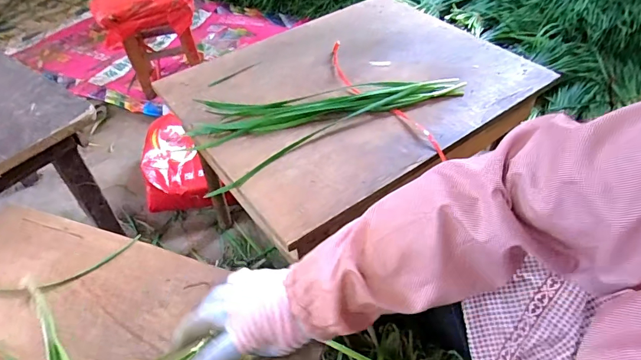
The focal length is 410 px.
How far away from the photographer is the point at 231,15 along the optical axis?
1.784m

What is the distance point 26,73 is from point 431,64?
2.507 feet

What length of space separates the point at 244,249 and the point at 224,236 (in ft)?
0.230

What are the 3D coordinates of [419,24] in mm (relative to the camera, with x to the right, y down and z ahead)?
(215, -339, 891)

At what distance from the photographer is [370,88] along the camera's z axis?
68.6cm

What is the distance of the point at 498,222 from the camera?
1.050 feet

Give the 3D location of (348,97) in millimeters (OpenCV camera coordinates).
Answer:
(47, -136, 680)

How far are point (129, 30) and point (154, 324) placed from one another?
1019mm

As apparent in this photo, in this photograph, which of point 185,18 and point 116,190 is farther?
point 185,18

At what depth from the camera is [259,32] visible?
67.80 inches

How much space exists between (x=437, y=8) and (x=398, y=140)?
0.957 m

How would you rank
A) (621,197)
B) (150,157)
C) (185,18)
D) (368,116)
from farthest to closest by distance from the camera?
(185,18)
(150,157)
(368,116)
(621,197)

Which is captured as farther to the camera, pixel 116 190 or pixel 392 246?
pixel 116 190

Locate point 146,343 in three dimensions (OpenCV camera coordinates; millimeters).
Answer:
(-200, 188, 478)

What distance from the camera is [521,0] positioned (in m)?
1.549

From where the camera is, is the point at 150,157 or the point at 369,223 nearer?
the point at 369,223

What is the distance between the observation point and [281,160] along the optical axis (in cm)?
60.6

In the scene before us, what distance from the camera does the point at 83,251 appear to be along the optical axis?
0.574 metres

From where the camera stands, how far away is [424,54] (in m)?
0.825

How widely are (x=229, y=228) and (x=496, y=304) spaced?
29.03 inches

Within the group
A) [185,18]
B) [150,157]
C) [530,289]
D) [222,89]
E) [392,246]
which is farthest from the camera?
[185,18]

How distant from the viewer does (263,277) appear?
0.427m

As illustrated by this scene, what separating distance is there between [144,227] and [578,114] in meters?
1.289
